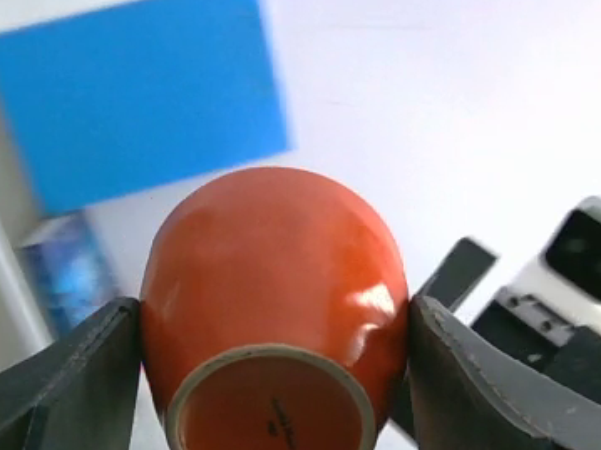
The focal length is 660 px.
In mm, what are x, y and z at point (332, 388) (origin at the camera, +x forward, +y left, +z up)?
(116, -6, -29)

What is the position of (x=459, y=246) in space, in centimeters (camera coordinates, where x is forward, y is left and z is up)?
(35.0, -8.4, -1.2)

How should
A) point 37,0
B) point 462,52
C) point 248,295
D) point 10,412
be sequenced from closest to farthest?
point 10,412, point 248,295, point 37,0, point 462,52

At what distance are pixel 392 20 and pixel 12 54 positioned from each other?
16.18 inches

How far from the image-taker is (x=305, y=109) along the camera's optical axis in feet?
2.479

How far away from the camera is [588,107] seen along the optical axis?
764 millimetres

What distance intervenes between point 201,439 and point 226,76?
631 millimetres

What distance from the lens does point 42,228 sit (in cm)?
68.7

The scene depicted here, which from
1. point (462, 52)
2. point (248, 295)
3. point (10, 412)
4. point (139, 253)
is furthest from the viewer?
point (139, 253)

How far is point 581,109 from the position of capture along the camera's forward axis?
765 mm

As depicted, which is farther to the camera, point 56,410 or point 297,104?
point 297,104

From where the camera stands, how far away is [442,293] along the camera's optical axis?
0.332 meters

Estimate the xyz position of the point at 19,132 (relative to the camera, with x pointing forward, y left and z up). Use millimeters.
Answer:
(693, 305, 100)

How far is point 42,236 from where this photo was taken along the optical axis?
2.166 feet

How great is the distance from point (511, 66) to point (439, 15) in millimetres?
101

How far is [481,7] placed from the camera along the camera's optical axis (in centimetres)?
72.7

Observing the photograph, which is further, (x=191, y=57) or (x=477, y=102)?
(x=477, y=102)

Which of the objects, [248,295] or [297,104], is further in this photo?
[297,104]

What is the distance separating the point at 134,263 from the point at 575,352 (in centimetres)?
59.4

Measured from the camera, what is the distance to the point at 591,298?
0.340m

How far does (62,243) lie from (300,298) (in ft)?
2.027

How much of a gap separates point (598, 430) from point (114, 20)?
69.0cm

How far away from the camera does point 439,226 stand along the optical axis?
80.5cm
